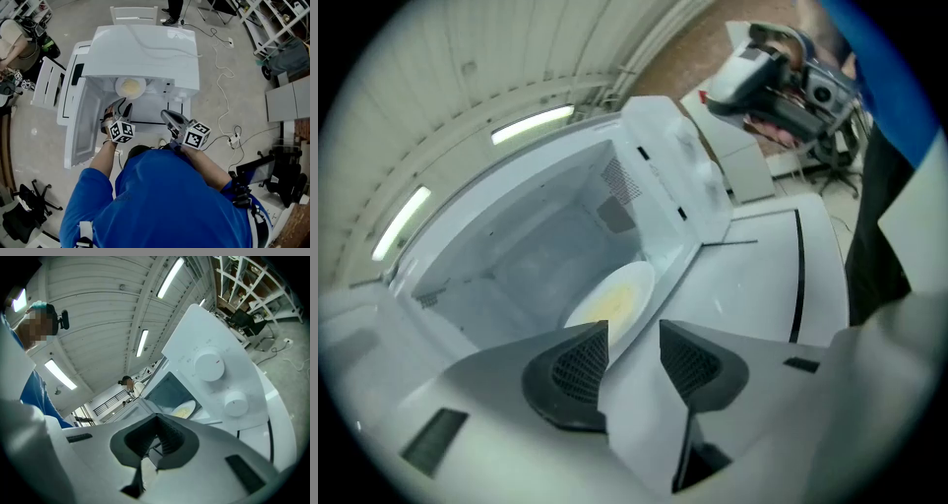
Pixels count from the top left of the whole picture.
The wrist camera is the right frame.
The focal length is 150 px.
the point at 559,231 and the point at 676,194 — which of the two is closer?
the point at 676,194

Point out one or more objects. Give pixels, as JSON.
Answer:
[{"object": "plate", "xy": [614, 300]}]

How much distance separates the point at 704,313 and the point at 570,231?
1.138 ft

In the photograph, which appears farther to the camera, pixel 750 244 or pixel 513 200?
pixel 750 244

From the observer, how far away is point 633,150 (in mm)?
172

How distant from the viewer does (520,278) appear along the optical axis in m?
0.293

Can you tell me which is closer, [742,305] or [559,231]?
[742,305]

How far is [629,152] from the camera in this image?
16.9cm

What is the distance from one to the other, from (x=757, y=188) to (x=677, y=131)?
1608 mm

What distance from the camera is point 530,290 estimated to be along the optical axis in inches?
11.93

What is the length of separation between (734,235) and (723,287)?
0.375 feet

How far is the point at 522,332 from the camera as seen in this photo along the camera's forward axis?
0.831 ft

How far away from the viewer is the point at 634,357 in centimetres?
15.4

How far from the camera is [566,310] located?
34.0cm

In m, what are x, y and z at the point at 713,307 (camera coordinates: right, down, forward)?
(0.095, 0.068, 0.157)

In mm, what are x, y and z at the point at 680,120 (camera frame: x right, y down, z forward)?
(62, -169, 153)

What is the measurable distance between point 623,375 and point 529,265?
309 millimetres

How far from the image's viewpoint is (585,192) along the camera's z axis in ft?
0.992
